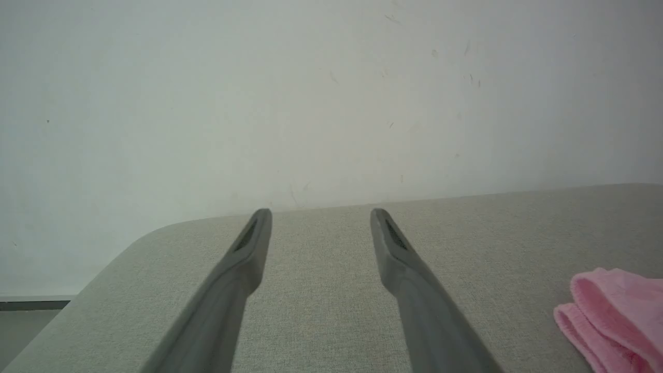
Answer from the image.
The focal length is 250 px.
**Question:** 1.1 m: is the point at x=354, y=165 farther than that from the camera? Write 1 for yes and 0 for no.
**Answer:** 0

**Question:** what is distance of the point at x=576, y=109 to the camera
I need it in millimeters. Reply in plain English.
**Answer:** The point at x=576, y=109 appears at a camera distance of 528 mm.

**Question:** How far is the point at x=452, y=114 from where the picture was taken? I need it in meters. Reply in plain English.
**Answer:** The distance between the lens and the point at x=452, y=114 is 0.537 m.

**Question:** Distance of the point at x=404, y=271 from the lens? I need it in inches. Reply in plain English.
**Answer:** The camera is separated from the point at x=404, y=271 by 3.0 in.

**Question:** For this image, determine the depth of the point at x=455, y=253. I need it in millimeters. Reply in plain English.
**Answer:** The point at x=455, y=253 is at a depth of 317 mm.

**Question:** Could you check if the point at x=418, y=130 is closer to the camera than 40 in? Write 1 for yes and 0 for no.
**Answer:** 1

